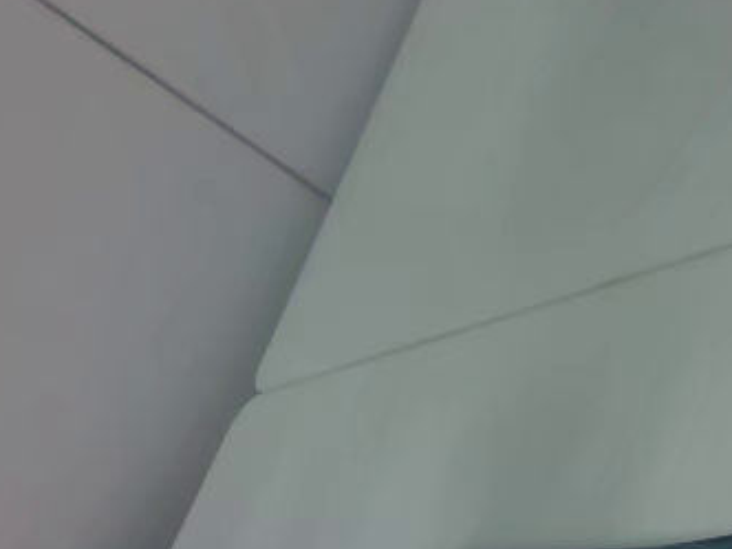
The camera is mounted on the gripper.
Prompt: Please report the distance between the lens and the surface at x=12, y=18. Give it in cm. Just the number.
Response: 101.6

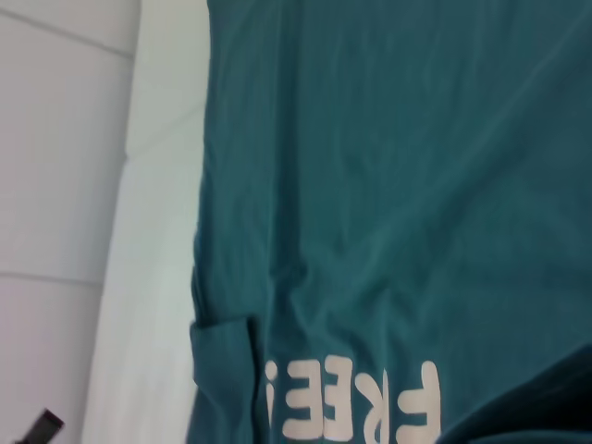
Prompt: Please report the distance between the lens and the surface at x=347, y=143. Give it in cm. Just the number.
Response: 42.3

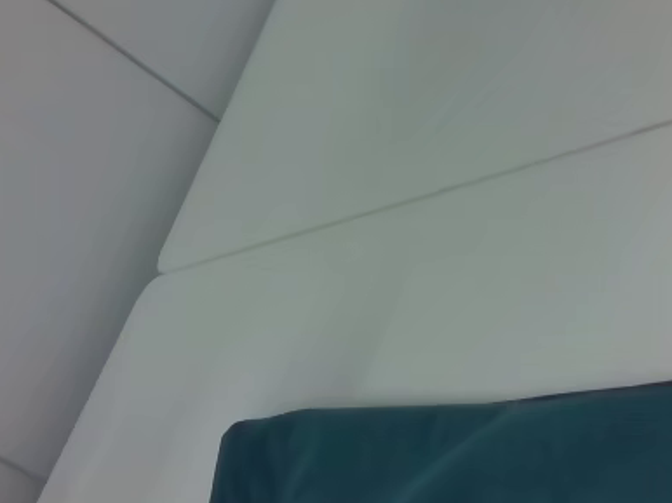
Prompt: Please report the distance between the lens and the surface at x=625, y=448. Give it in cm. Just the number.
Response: 41.7

